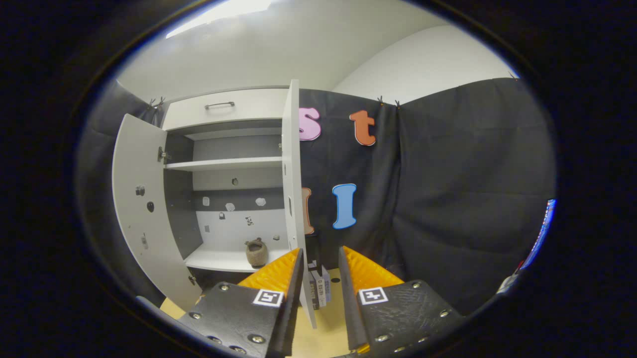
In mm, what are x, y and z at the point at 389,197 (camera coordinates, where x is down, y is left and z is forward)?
(112, -458, 971)

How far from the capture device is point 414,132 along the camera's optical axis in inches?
34.59

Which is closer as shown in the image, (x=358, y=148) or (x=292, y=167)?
(x=292, y=167)

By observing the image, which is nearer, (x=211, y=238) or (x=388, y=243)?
(x=211, y=238)

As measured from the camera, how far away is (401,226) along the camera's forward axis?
0.908m

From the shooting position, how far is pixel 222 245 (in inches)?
27.06

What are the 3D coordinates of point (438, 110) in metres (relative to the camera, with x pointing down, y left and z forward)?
(-0.512, -0.746, 0.702)

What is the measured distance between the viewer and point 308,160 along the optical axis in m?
0.850

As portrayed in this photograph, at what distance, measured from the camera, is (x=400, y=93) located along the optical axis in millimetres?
1144

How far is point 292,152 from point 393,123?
1032 mm

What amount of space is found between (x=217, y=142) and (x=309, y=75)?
7.216 feet

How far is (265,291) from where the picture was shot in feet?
0.221

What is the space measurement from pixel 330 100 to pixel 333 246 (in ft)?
3.495

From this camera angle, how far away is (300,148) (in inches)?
32.92

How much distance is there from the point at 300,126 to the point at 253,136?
0.265 m

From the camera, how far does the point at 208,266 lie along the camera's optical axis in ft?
1.482

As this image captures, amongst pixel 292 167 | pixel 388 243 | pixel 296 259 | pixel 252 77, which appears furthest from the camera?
pixel 252 77
